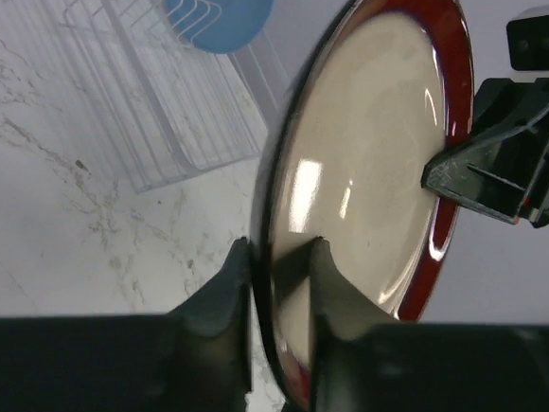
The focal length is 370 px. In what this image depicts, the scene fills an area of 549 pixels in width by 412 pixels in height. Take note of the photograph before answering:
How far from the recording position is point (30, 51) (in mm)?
384

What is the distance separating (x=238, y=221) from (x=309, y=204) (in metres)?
0.413

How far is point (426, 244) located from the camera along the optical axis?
0.244m

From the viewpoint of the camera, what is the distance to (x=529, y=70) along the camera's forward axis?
280mm

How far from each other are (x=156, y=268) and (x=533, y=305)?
2.250ft

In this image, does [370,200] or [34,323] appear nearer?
[34,323]

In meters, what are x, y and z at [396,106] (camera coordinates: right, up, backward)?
(0.060, 0.049, -0.181)

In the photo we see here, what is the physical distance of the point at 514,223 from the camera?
243mm

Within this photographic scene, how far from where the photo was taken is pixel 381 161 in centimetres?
18.4

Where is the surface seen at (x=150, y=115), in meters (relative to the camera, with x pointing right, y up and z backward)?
(-0.161, 0.119, -0.487)

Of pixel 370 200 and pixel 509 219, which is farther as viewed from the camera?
pixel 509 219

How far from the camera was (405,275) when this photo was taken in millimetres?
230

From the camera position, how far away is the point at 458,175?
0.756 ft

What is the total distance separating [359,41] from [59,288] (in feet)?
1.039

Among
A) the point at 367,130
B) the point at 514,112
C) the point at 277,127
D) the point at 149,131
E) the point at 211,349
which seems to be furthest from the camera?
the point at 149,131

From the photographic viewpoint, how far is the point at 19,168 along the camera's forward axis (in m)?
0.336

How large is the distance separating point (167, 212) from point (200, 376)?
1.356ft

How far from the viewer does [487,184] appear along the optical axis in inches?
9.58

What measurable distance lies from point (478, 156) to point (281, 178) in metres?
0.183

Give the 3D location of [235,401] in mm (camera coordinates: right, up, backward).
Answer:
(-9, -46, -87)

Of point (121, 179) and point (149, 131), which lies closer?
point (121, 179)

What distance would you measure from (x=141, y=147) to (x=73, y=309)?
0.206m

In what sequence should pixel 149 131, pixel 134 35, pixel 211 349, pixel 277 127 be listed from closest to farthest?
pixel 211 349
pixel 277 127
pixel 149 131
pixel 134 35
